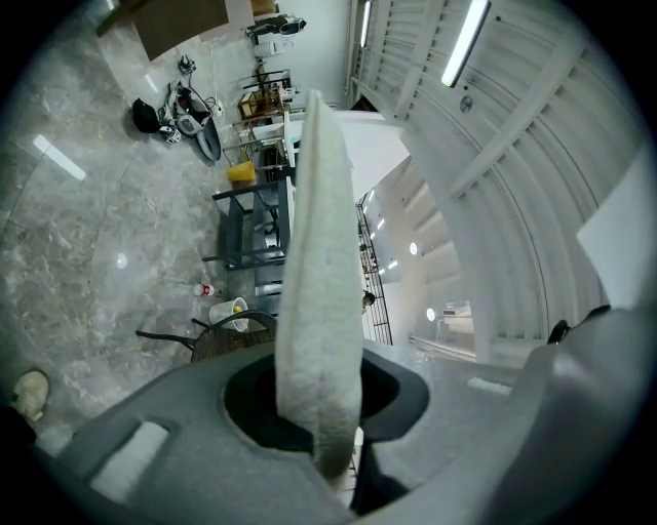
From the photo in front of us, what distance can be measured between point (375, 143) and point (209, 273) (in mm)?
3686

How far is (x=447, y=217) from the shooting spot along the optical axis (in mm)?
1687

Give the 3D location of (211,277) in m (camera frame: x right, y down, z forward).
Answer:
(-1.004, 0.151, 1.184)

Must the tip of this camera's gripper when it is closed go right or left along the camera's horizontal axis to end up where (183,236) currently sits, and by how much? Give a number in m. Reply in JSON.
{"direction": "left", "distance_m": 1.036}

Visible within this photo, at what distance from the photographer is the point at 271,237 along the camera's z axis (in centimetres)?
200.7

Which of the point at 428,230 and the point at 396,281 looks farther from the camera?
the point at 396,281

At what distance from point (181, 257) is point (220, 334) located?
2.100ft

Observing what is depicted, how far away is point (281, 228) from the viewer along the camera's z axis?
3.800 ft

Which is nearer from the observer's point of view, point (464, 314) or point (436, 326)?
point (464, 314)

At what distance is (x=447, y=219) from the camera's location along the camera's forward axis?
1685mm

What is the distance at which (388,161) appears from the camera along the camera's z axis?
366.2cm

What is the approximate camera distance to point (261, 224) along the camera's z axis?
1.33 m

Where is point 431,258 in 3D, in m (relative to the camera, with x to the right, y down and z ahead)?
(4.485, -0.061, 5.858)

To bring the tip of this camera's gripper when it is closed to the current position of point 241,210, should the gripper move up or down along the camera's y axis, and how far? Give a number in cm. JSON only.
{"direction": "up", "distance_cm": 60.2}

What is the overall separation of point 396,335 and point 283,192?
7593mm

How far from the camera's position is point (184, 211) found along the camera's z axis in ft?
2.92

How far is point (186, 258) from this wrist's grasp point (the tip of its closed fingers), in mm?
1291

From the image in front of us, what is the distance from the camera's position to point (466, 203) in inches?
59.89

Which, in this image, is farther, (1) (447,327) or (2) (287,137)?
(1) (447,327)

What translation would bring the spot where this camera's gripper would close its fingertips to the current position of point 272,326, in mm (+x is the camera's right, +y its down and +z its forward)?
(-325, 341, 742)

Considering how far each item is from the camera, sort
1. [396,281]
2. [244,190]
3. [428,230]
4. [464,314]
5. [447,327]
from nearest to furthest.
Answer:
[244,190], [464,314], [447,327], [428,230], [396,281]

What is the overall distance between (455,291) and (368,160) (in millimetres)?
5263

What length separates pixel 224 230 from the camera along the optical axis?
146.4 cm

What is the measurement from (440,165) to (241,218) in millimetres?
2692

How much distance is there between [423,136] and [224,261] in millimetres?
3343

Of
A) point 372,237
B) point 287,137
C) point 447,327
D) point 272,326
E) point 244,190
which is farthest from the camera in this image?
point 372,237

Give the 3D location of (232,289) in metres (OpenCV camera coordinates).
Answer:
(-0.933, 0.294, 1.399)
